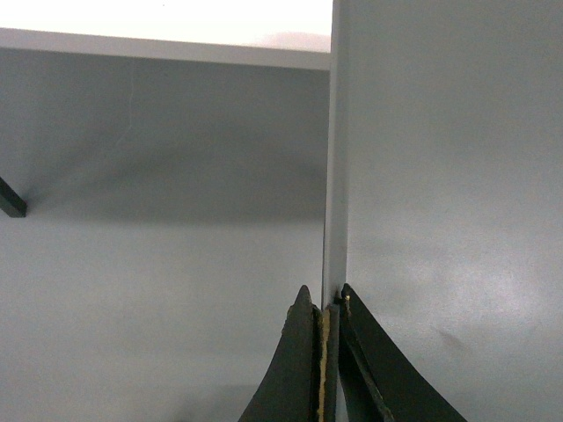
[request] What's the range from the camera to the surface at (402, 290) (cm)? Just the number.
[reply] 10.6
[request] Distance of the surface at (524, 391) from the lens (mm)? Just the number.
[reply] 105
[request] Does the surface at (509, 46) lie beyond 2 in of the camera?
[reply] Yes.
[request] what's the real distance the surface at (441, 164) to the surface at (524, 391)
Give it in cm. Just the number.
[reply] 7.4
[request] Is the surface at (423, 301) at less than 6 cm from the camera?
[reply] No.
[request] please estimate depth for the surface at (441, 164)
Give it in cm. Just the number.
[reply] 11.8
